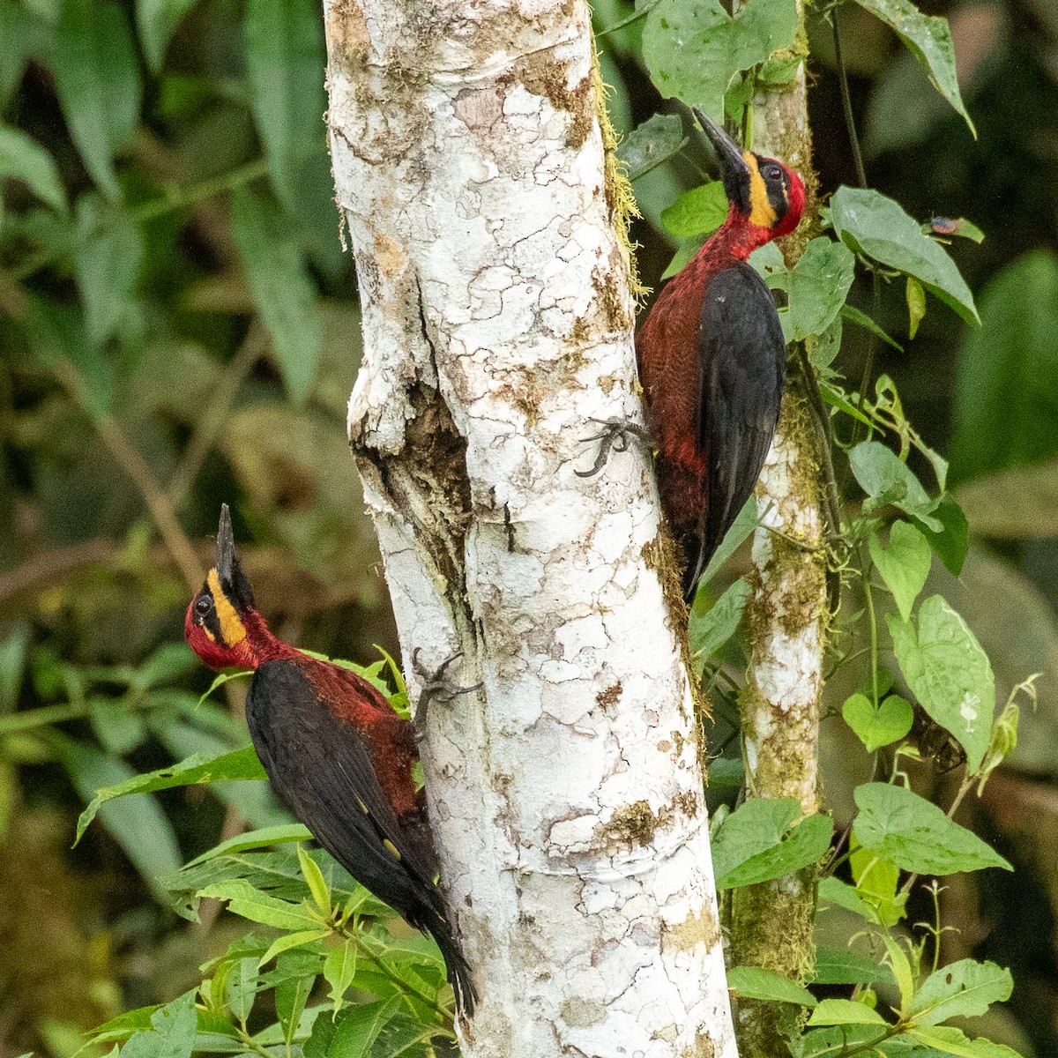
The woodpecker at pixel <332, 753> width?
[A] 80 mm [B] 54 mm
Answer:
A
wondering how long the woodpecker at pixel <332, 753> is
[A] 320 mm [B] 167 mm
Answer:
A
